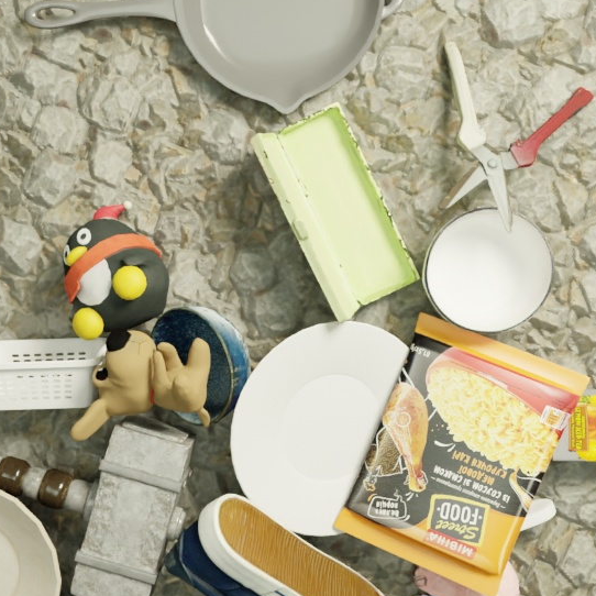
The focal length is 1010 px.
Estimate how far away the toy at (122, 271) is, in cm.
94.6
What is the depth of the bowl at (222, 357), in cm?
95.5
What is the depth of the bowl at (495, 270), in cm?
93.3
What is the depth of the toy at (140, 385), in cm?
91.3
